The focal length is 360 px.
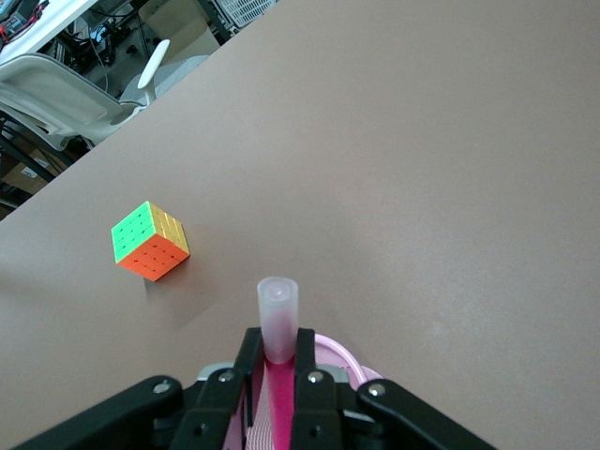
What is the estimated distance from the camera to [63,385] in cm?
43.3

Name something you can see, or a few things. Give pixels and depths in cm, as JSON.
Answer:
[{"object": "pink marker", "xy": [277, 313], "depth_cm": 14.1}, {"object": "pale pink cup", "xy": [341, 355], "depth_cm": 21.1}]

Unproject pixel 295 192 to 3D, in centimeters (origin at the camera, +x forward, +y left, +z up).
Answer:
(41.5, 0.8, 4.1)

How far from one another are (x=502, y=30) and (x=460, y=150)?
0.535 feet

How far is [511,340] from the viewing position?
25.8cm

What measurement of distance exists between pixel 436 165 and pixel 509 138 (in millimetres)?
67

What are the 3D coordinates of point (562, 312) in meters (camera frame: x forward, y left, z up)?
(0.252, -0.182, -0.059)

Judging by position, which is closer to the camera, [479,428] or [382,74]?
[479,428]

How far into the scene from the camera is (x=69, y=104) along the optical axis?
1.029 metres

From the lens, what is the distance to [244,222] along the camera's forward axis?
1.405 feet

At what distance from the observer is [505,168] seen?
319mm

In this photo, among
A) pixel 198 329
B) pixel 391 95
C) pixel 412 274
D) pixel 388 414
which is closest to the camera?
pixel 388 414

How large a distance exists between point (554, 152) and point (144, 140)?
0.588m

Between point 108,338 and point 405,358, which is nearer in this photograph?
point 405,358

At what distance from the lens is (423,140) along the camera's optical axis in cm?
37.1

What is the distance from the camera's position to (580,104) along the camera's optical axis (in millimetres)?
316

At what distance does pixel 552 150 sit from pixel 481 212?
0.263ft

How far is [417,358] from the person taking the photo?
279 mm
